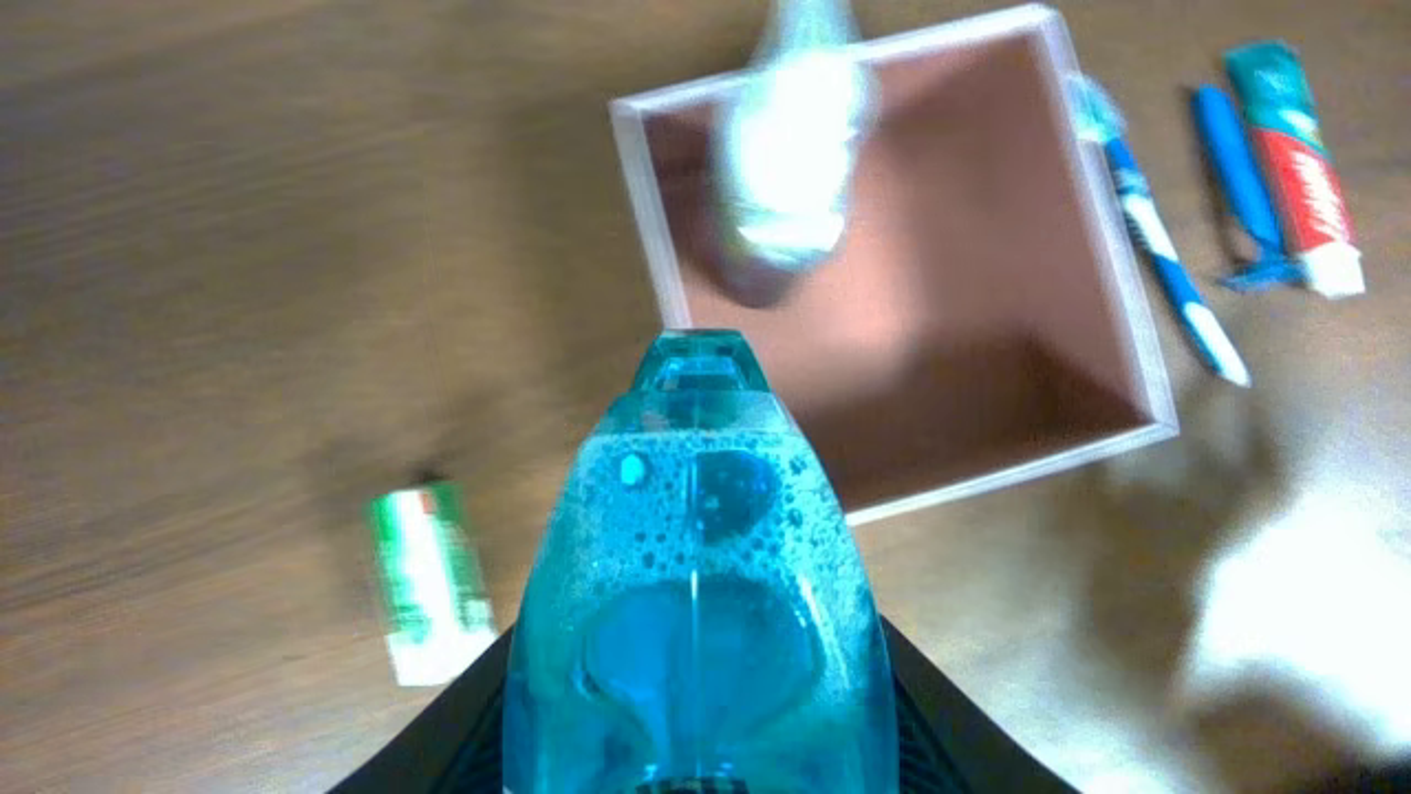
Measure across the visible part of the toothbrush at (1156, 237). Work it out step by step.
Actual size ≈ 18.9 cm
Edge pixels: (1075, 75), (1226, 377)
Size in the image = √((1226 - 1075)² + (377 - 75)²) = 338 px
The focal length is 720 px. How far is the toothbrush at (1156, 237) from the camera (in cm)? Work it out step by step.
Distance from the camera = focal length · actual size / size in the image = 720 · 18.9 / 338 = 40.3 cm
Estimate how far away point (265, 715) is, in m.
0.369
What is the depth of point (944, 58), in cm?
32.8
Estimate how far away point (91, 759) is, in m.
0.365
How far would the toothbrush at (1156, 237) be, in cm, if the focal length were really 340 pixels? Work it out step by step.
Distance from the camera = focal length · actual size / size in the image = 340 · 18.9 / 338 = 19.0 cm
